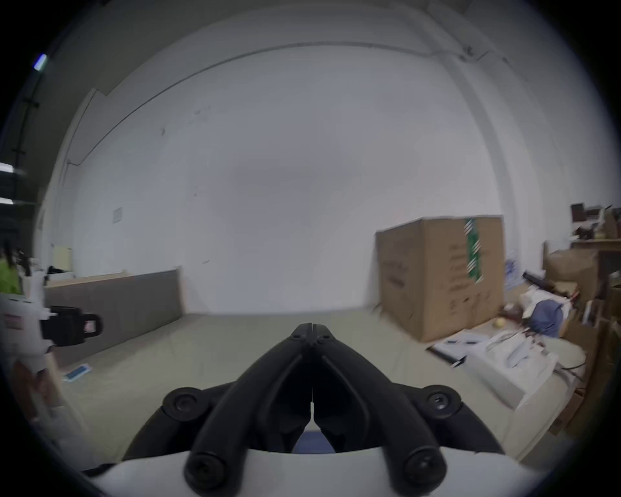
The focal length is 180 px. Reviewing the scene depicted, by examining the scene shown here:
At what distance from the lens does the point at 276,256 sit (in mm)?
1243

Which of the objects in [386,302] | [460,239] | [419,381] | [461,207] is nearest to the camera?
[419,381]

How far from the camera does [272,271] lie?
1.243m

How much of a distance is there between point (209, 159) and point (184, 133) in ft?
1.729

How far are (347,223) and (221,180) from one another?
39.60 inches

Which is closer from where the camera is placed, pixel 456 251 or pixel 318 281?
pixel 456 251

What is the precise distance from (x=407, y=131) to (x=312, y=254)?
4.264 ft

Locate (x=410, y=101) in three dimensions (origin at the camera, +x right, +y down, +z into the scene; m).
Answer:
(0.938, -1.379, 1.188)

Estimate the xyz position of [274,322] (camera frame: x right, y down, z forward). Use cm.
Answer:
(-21.9, 44.4, 104.8)

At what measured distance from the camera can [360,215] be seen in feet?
4.014

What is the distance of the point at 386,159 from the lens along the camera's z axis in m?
1.210

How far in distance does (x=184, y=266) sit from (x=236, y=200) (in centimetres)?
69.0

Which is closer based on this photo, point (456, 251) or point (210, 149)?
point (456, 251)

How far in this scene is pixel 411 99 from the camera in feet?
3.896

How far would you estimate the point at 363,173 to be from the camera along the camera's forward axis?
1.219m

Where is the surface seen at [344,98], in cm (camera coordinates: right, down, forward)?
(29.2, -128.6, 121.4)

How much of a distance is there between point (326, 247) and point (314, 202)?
0.317 metres

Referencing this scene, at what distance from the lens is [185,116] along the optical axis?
1.274m

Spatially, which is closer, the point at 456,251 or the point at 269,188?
the point at 456,251

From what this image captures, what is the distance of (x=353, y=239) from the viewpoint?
1.226m

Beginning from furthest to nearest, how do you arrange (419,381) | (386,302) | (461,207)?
(461,207) > (386,302) > (419,381)

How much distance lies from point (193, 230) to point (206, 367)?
108.2cm

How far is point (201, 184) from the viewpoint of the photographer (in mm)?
1264
